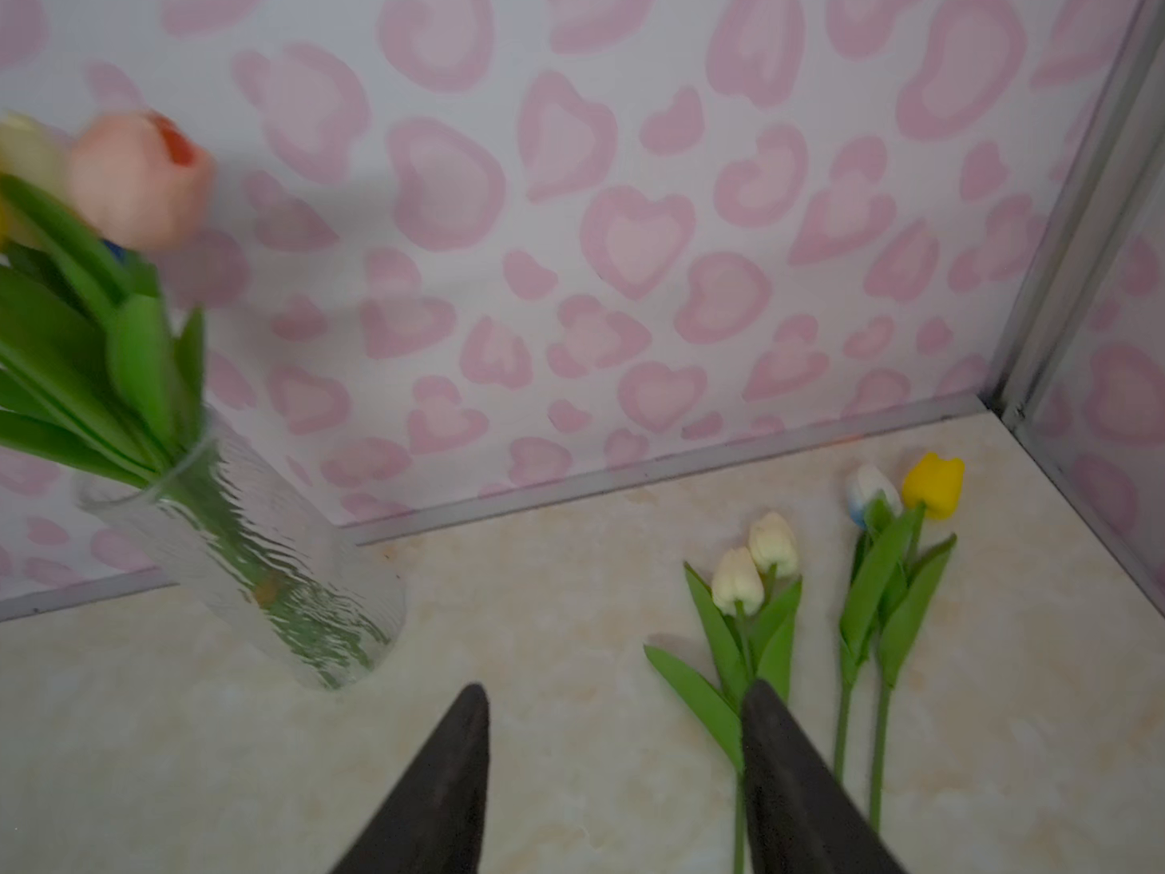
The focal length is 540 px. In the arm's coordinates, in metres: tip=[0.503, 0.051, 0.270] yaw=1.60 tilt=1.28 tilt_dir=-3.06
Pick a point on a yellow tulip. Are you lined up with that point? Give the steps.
Yellow tulip: at (931, 485)
Going straight down, the gripper lands: below the picture
Offset right in the picture ≈ 0.187 m
Offset up in the picture ≈ 0.197 m
Picture right, in the arm's axes = (cos(yaw), sin(yaw)) = (cos(1.60), sin(1.60)) = (-0.029, 1.000)
Picture up, in the arm's axes = (-sin(yaw), cos(yaw)) = (-1.000, -0.029)
Move = offset right × picture right + offset up × picture up = 0.187 × (-0.029, 1.000) + 0.197 × (-1.000, -0.029) = (-0.202, 0.181) m
New position = tip + move = (0.503, 0.051) + (-0.202, 0.181) = (0.301, 0.232) m
Distance to move = √((-0.202)² + 0.181²) = 0.271 m
Lined up (within 0.02 m)? 0.271 ≥ 0.02, so no
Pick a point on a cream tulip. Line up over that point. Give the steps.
Cream tulip: at (735, 585)
Going straight down, the gripper lands: below the picture
Offset right in the picture ≈ 0.043 m
Offset up in the picture ≈ 0.142 m
Picture right, in the arm's axes = (cos(yaw), sin(yaw)) = (cos(1.60), sin(1.60)) = (-0.029, 1.000)
Picture up, in the arm's axes = (-sin(yaw), cos(yaw)) = (-1.000, -0.029)
Move = offset right × picture right + offset up × picture up = 0.043 × (-0.029, 1.000) + 0.142 × (-1.000, -0.029) = (-0.143, 0.039) m
New position = tip + move = (0.503, 0.051) + (-0.143, 0.039) = (0.360, 0.090) m
Distance to move = √((-0.143)² + 0.039²) = 0.148 m
Lined up before the move (within 0.02 m)? 0.148 ≥ 0.02, so no
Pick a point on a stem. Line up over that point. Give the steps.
Stem: at (883, 705)
Going straight down, the gripper lands: below the picture
Offset right in the picture ≈ 0.116 m
Offset up in the picture ≈ 0.079 m
Picture right, in the arm's axes = (cos(yaw), sin(yaw)) = (cos(1.60), sin(1.60)) = (-0.029, 1.000)
Picture up, in the arm's axes = (-sin(yaw), cos(yaw)) = (-1.000, -0.029)
Move = offset right × picture right + offset up × picture up = 0.116 × (-0.029, 1.000) + 0.079 × (-1.000, -0.029) = (-0.082, 0.114) m
New position = tip + move = (0.503, 0.051) + (-0.082, 0.114) = (0.421, 0.165) m
Distance to move = √((-0.082)² + 0.114²) = 0.140 m
Lined up before the move (within 0.02 m)? 0.140 ≥ 0.02, so no
